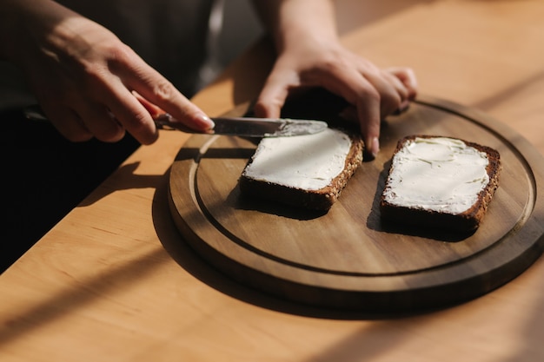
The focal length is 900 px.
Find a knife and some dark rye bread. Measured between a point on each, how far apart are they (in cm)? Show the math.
Knife: pixel (226, 126), depth ≈ 70.4 cm
Dark rye bread: pixel (444, 216), depth ≈ 60.6 cm
Difference across the image ≈ 16.5 cm
Depth difference = 70.4 − 60.6 = 9.8 cm
Straight-line distance = √(difference across the image² + depth difference²) = √(16.5² + 9.8²) = 19.2 cm
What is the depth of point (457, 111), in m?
0.744
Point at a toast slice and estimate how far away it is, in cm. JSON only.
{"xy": [440, 183], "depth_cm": 63.7}
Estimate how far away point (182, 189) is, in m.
0.661
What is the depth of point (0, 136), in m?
0.798
